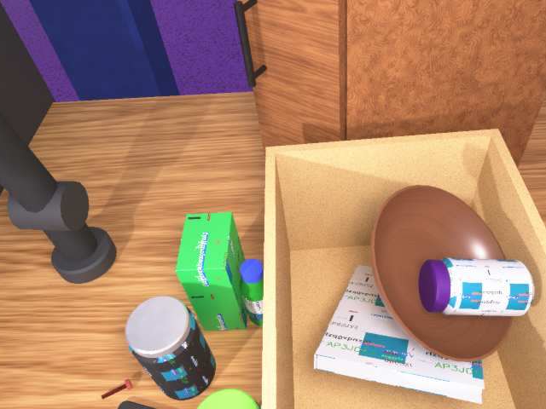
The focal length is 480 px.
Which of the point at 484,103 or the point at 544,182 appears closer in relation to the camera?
the point at 484,103

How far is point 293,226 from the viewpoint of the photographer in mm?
730

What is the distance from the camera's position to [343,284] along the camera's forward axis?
28.59 inches

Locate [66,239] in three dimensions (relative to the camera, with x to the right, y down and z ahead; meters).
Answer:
(-0.306, 0.053, 0.733)

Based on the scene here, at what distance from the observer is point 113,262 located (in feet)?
2.631

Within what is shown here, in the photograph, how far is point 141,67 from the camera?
1781mm

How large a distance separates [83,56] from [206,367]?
148.3 cm

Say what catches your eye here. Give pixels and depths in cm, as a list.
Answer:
- bottle (252, 289): 63.3 cm
- bowl (417, 239): 55.5 cm
- jar (476, 287): 47.3 cm

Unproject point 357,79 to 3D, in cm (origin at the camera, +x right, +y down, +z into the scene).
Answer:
(10.7, -15.7, 59.6)

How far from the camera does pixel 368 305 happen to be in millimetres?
584

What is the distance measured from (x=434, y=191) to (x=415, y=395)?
268mm

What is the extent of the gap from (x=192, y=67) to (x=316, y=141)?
1.999 metres

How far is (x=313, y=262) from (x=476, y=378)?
13.63 inches

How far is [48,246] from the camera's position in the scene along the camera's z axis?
84.9 cm

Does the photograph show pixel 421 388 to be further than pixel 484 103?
No

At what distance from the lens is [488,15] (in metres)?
0.553

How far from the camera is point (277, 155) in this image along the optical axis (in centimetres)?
62.0

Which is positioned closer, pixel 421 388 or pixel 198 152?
pixel 421 388
